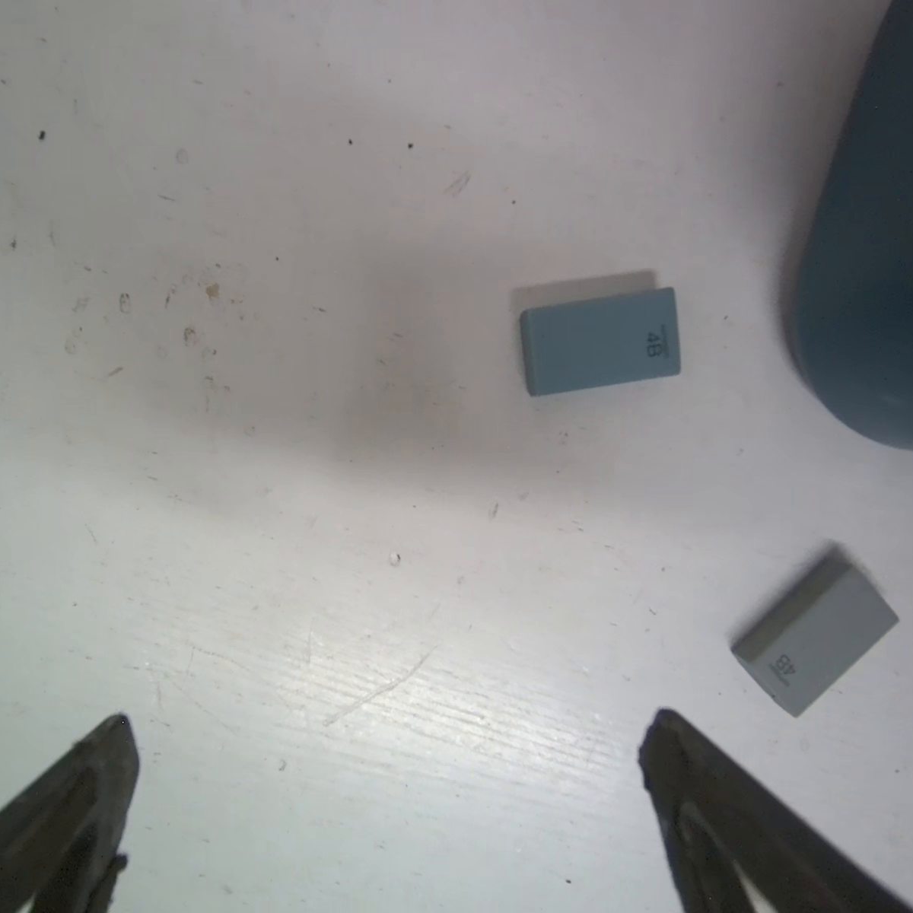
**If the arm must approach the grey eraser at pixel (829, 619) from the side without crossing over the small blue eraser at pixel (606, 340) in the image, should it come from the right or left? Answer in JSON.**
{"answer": "right"}

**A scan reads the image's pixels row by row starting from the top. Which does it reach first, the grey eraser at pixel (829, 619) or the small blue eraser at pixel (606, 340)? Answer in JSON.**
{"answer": "the small blue eraser"}

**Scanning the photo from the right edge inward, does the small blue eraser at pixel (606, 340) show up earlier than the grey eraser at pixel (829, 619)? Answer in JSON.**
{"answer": "no"}

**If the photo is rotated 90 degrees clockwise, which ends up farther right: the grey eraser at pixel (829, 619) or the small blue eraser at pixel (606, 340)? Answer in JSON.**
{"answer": "the small blue eraser"}

